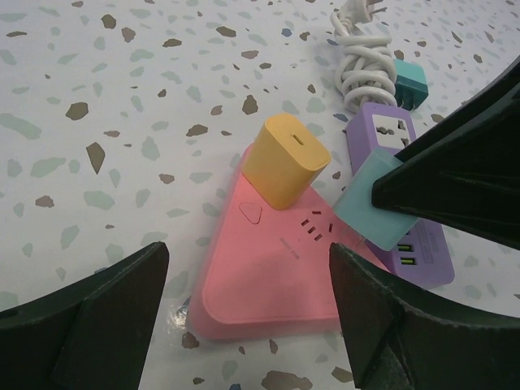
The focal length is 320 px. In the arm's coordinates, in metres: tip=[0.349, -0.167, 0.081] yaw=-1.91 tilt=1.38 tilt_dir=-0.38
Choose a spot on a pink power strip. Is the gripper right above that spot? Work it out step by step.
Pink power strip: at (264, 286)
Going straight down, the gripper lands at: (239, 266)
Error right in the image ≈ 0.015 m
Error up in the image ≈ -0.009 m
Image right, in the arm's axes = (cos(yaw), sin(yaw)) = (cos(-1.91), sin(-1.91)) = (-0.333, -0.943)
Image up, in the arm's axes = (-sin(yaw), cos(yaw)) = (0.943, -0.333)
Move = error right · image right + error up · image up = 0.015 · (-0.333, -0.943) + (-0.009) · (0.943, -0.333) = (-0.013, -0.011) m
New position = tip + move = (0.349, -0.167) + (-0.013, -0.011) = (0.336, -0.178) m
Distance to move = √((-0.013)² + (-0.011)²) = 0.017 m
Lined up (within 0.02 m)? 0.017 < 0.02, so yes
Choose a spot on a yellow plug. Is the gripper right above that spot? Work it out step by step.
Yellow plug: at (286, 158)
Going straight down, the gripper lands at: (239, 266)
Error right in the image ≈ 0.020 m
Error up in the image ≈ 0.054 m
Image right, in the arm's axes = (cos(yaw), sin(yaw)) = (cos(-1.91), sin(-1.91)) = (-0.333, -0.943)
Image up, in the arm's axes = (-sin(yaw), cos(yaw)) = (0.943, -0.333)
Move = error right · image right + error up · image up = 0.020 · (-0.333, -0.943) + 0.054 · (0.943, -0.333) = (0.044, -0.037) m
New position = tip + move = (0.349, -0.167) + (0.044, -0.037) = (0.393, -0.204) m
Distance to move = √(0.044² + (-0.037)²) = 0.057 m
Lined up (within 0.02 m)? 0.057 ≥ 0.02, so no
